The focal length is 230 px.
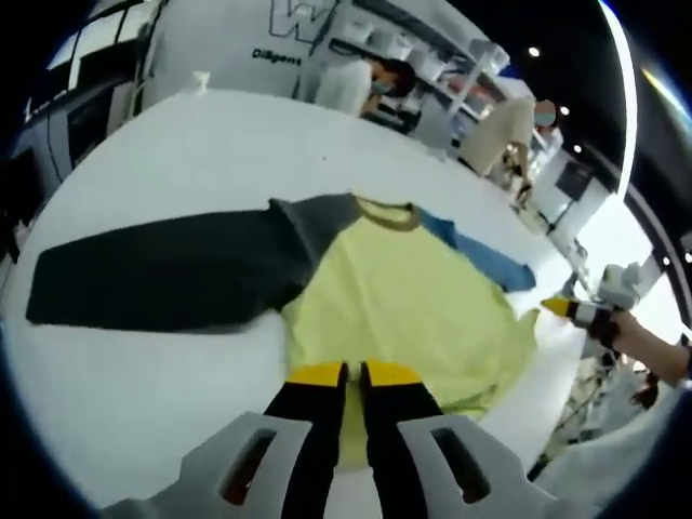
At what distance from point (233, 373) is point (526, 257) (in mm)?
465

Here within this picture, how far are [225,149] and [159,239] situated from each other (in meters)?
0.147

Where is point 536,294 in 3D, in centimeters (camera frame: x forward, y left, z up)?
(28.2, -30.2, -5.5)

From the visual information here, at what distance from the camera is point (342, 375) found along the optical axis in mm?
97

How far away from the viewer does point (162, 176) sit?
167 mm

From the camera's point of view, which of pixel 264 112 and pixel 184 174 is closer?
pixel 184 174

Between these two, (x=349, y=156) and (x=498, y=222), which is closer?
(x=349, y=156)

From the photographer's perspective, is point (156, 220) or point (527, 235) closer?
point (156, 220)

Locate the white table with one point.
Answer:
(163, 163)

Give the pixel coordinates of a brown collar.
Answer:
(388, 214)

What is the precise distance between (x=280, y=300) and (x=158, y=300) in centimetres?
8.7

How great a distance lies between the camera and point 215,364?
10.9 centimetres

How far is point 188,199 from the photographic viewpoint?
0.541 ft

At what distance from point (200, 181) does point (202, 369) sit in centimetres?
17.4

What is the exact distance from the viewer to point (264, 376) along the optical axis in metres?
0.116

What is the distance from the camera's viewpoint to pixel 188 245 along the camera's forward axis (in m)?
0.137

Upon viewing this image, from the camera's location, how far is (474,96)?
3.695ft

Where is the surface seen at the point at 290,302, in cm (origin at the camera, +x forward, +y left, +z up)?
(15.2, 4.2, -2.8)

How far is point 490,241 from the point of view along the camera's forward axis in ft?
1.024
